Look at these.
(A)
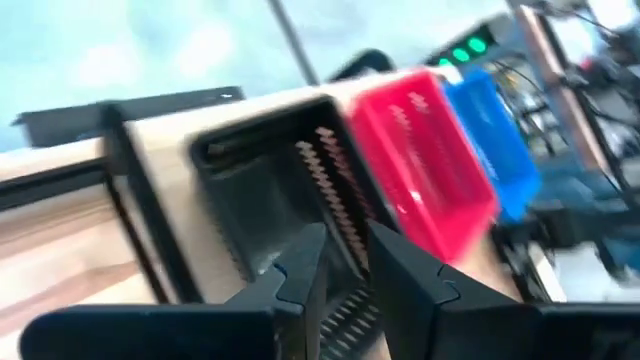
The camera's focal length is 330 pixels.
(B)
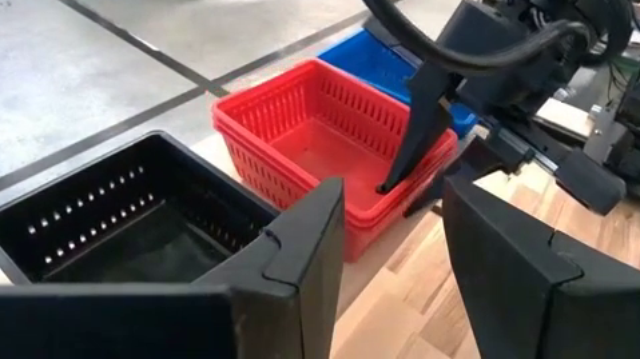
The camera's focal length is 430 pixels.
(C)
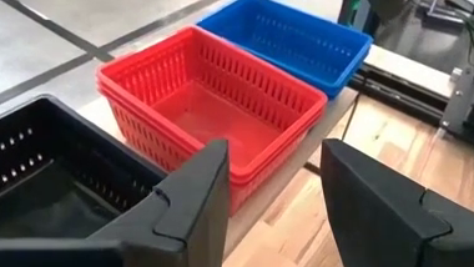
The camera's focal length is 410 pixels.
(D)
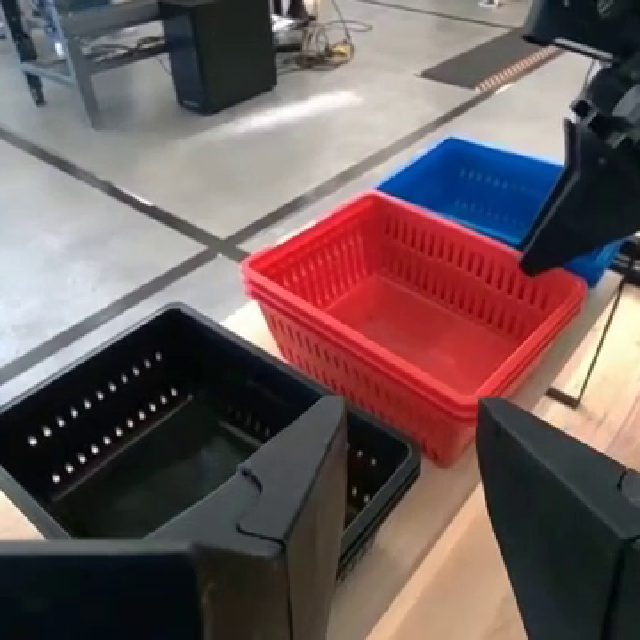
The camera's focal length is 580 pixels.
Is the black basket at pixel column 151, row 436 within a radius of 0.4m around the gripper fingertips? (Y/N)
Y
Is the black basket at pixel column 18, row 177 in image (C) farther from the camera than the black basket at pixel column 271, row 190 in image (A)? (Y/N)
Y
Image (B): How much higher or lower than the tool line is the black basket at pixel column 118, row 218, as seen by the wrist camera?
down: 0.11m
